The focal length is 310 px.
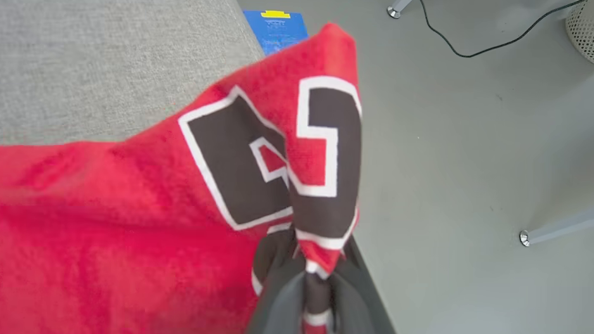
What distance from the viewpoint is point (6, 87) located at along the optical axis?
0.522 ft

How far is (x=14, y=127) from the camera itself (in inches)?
6.02

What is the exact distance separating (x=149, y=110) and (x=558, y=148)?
1.153m

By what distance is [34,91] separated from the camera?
0.164 m

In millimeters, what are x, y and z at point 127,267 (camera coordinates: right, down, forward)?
(-77, 45, 140)

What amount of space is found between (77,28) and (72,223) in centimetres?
12.2

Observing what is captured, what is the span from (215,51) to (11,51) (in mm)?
109

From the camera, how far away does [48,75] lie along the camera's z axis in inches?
6.68

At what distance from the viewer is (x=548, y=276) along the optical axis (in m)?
0.763

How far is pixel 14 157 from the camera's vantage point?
14.0 cm

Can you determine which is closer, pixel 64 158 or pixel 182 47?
pixel 64 158

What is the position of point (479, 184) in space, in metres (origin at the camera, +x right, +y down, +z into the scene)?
(0.494, 0.048, 0.826)

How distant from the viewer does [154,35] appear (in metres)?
0.206

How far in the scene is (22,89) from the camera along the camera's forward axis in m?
0.162

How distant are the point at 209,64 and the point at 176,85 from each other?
2.7 centimetres

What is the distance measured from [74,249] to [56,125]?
68 mm

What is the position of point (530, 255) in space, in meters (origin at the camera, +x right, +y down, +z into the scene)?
(0.617, 0.232, 0.777)

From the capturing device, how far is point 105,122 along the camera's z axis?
6.75 inches
